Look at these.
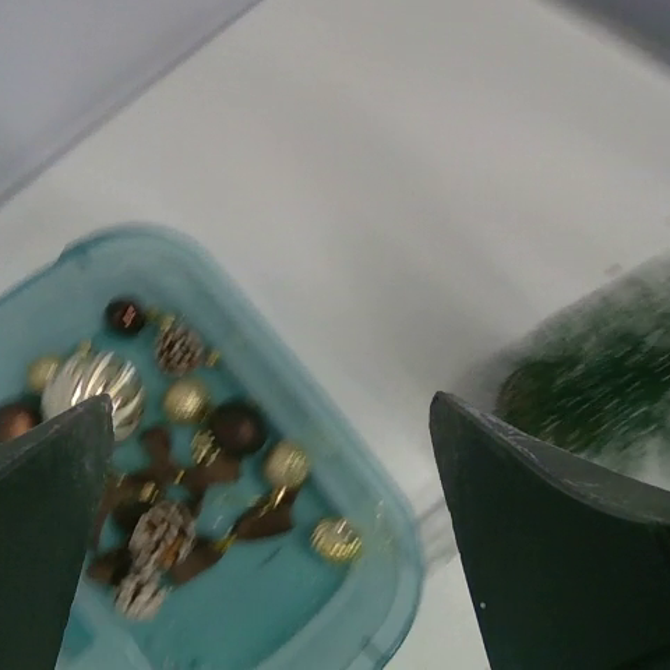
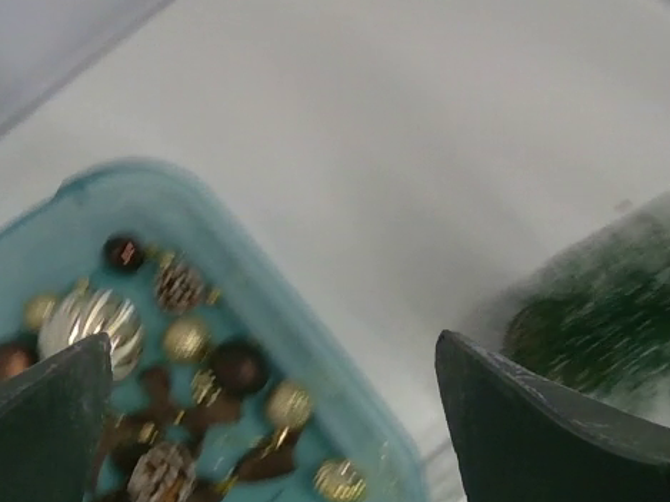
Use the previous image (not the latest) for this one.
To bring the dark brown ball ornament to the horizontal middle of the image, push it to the right.
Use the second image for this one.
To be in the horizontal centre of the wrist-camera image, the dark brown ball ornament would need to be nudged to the right.
